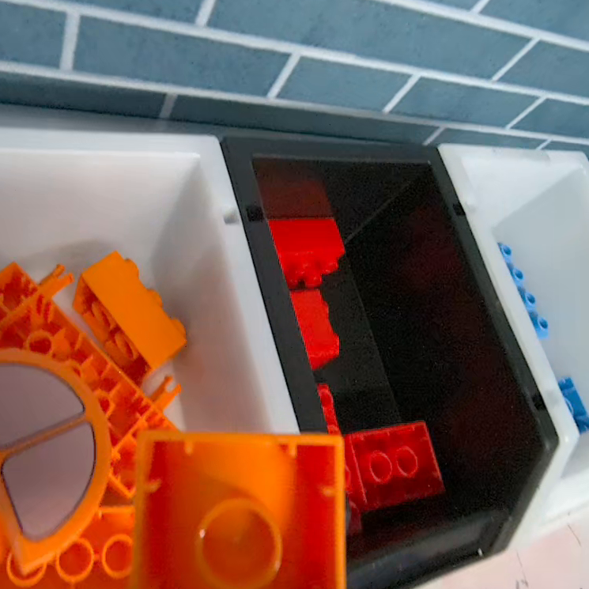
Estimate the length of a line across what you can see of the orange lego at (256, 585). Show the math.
True size ≈ 3.1 cm
Edges: (131, 584), (345, 586)
Size in the image = √((345 − 131)² + (586 − 584)²) = 214 px
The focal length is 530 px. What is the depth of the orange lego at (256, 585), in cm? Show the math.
Distance = focal length × true size ÷ size in the image = 530 × 3.1 ÷ 214 = 7.7 cm
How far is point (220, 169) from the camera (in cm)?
20.6
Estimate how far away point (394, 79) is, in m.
0.344
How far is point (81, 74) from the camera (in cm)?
28.9
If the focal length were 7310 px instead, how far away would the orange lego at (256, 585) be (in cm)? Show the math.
Distance = focal length × true size ÷ size in the image = 7310 × 3.1 ÷ 214 = 105.9 cm
